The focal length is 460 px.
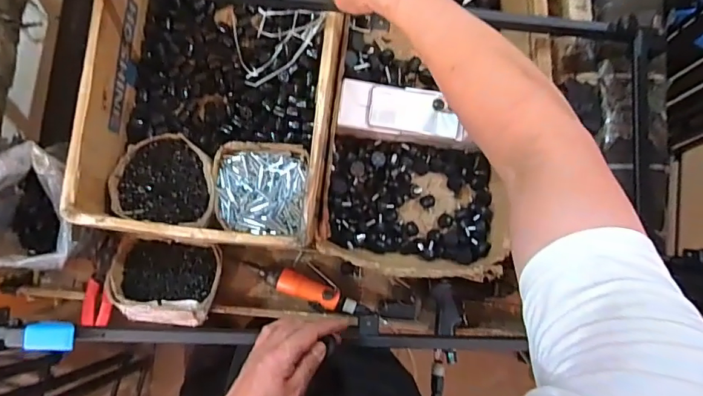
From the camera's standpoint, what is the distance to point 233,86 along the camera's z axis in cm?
83.1

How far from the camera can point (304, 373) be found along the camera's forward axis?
0.52 m

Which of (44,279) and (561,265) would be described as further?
(44,279)

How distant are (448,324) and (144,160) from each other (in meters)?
0.60

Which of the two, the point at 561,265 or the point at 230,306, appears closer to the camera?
the point at 561,265

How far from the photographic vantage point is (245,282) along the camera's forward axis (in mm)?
874

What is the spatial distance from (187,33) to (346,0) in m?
0.43

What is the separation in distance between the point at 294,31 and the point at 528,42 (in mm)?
402

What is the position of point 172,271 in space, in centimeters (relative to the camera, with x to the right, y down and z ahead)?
(-30.9, 12.7, 79.6)

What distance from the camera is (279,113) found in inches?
32.52

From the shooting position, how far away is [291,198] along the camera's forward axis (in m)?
0.76

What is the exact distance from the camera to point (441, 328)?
850 millimetres

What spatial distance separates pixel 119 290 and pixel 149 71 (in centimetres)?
38.1

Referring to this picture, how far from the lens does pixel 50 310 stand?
4.394ft

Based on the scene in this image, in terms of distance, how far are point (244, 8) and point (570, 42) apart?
0.58 metres

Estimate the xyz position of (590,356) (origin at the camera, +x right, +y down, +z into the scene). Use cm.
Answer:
(13.6, 9.0, 26.2)

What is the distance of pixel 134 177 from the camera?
2.484 feet

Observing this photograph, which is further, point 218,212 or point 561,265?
point 218,212

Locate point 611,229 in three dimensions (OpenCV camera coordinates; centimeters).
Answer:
(17.4, 2.1, 30.8)

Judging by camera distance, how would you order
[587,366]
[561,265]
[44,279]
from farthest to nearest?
[44,279], [561,265], [587,366]

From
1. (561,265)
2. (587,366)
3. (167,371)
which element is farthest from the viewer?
(167,371)

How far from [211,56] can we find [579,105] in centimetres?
64.2

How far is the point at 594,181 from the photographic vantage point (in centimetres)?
35.2
